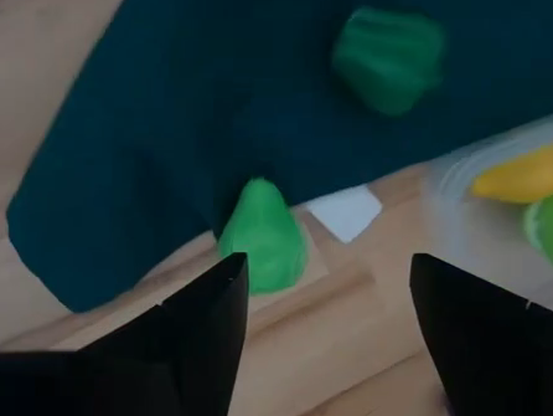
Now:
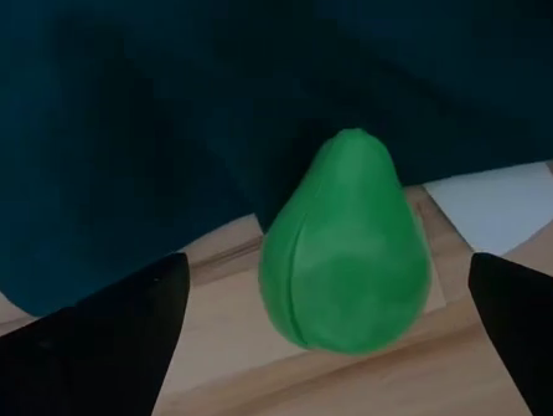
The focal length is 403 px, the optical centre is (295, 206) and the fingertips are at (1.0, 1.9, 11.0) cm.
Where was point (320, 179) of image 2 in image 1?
[244, 206]
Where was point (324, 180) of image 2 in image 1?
[246, 207]
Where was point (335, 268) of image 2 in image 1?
[257, 253]
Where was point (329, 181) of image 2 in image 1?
[249, 207]
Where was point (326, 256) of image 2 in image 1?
[252, 247]
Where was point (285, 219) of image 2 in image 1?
[228, 230]
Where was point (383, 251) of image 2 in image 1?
[279, 239]
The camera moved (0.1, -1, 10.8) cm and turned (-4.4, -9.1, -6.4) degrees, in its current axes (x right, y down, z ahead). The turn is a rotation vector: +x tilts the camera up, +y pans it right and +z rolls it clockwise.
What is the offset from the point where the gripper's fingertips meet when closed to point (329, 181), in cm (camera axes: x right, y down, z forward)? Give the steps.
Same point in image 1: (249, 207)
Lens distortion: small, but the parallax is too slight for a reliable depth
Depth ≈ 10.6 cm
Right of the camera = (x - centre x) · depth / focal length = (329 - 295) · 10.6 / 403 = 0.9 cm
Down from the camera = (y - centre y) · depth / focal length = (181 - 206) · 10.6 / 403 = -0.7 cm
Offset = (right, down, depth) - fingertips = (0.9, -0.7, 10.6) - (1.0, 1.9, 11.0) = (-0.1, -2.6, -0.4) cm
Would the fingertips close on that exact spot? no
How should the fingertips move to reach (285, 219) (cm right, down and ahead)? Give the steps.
Same point in image 1: (228, 230)
Lens distortion: small
Corrected for the turn = (228, 230) rotated by (4.4, 9.1, 6.4) degrees = (292, 195)
Disparity in y = 195 - 219 = -24 px
Pixels from centre = 195 - 206 = -11 px
Depth = (focal length · move down - pixels from centre · move ahead) / disparity = (403 · (-1) - (-11) · 10.8) / (-24) = (-403 - (-118.8)) / (-24) = -284.2 / (-24) = 11.8 cm
Right of the camera = (x - centre x) · depth / focal length = (285 - 295) · 11.8 / 403 = -0.3 cm
Down from the camera = (y - centre y) · depth / focal length = (219 - 206) · 11.8 / 403 = 0.4 cm
Offset = (right, down, depth) - fingertips = (-0.3, 0.4, 11.8) - (1.0, 1.9, 11.0) = (-1.3, -1.5, 0.8) cm
Would the fingertips close on that exact spot? maybe
